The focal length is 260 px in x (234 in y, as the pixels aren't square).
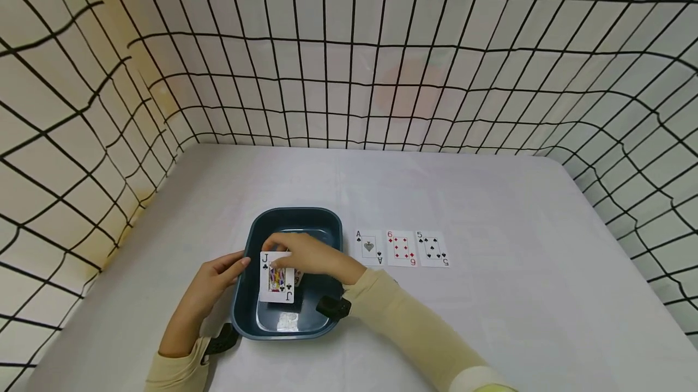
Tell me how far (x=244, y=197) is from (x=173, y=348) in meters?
0.340

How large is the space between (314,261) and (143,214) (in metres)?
0.425

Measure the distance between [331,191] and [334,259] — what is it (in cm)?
27.8

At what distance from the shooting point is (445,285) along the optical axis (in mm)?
474

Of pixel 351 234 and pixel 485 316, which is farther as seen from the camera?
pixel 351 234

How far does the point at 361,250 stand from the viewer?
51.7cm

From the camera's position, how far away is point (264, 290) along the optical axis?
41.7cm

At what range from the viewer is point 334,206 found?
23.30 inches

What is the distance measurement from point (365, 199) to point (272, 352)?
36.7 centimetres

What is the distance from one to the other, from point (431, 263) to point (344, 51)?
1.624 ft

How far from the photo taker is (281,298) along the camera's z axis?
41.0cm

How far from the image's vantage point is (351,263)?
36.4 centimetres

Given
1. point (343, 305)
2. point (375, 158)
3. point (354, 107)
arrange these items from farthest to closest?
point (375, 158) → point (354, 107) → point (343, 305)

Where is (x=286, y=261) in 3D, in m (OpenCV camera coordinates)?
(-0.084, 0.105, 0.387)

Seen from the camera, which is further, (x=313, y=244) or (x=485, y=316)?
(x=485, y=316)

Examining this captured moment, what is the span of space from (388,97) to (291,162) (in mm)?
292

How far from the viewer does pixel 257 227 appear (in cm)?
47.1

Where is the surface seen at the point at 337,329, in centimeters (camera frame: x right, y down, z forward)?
(-1.0, 24.2, 43.3)

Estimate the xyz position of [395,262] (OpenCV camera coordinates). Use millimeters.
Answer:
(100, 139, 503)

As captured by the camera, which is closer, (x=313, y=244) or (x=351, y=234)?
(x=313, y=244)

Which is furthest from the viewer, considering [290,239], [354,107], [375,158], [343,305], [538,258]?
[375,158]

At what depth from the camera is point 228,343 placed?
1.253 ft

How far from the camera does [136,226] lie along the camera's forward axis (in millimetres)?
531
